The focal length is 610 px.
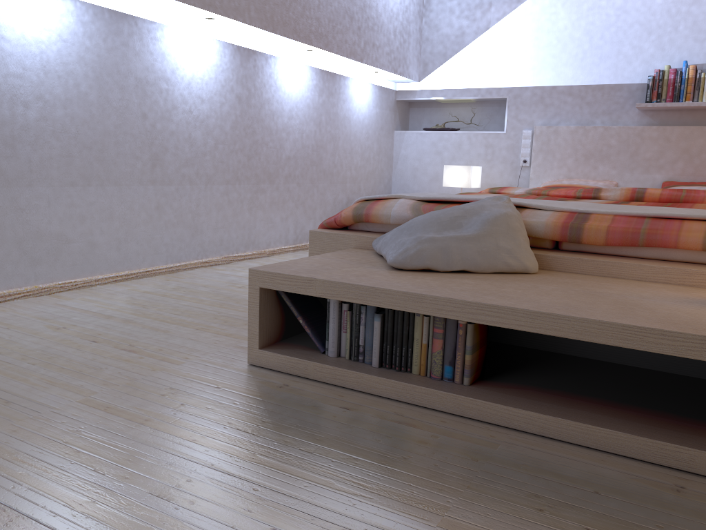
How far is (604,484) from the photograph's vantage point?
1.26 metres

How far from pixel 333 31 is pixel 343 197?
1.31 m

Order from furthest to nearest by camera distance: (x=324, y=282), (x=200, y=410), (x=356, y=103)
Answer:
(x=356, y=103) → (x=324, y=282) → (x=200, y=410)

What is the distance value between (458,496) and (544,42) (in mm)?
4455

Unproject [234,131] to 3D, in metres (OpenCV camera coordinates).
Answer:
(-0.72, -0.81, 3.72)

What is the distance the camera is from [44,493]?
3.76 feet

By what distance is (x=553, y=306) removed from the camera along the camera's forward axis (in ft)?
4.89

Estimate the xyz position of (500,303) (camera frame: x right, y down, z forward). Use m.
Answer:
(0.36, 0.09, 1.51)

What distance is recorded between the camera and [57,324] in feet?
7.46

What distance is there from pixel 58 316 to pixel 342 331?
125 centimetres

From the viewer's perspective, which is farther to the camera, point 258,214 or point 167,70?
point 258,214

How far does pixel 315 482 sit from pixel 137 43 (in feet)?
8.44

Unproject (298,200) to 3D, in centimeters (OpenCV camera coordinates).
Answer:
(-39, -46, 439)

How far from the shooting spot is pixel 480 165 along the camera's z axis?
5212mm

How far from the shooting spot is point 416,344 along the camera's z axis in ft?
5.57

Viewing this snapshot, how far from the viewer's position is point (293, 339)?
2003 mm

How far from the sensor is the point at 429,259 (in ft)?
6.26

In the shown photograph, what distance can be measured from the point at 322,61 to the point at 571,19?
1.97m

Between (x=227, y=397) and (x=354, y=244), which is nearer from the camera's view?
(x=227, y=397)

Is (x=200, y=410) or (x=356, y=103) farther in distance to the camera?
(x=356, y=103)

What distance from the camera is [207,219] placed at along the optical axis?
3.61 m

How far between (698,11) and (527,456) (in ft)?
13.8

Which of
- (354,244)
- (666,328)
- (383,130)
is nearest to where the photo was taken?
(666,328)
